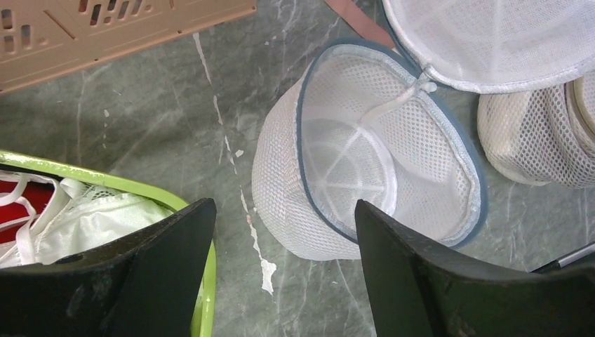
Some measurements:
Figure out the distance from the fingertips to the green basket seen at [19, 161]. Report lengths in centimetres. 18.4
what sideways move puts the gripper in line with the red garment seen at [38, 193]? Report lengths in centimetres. 20.5 left
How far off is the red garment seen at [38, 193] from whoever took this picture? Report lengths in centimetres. 24.3
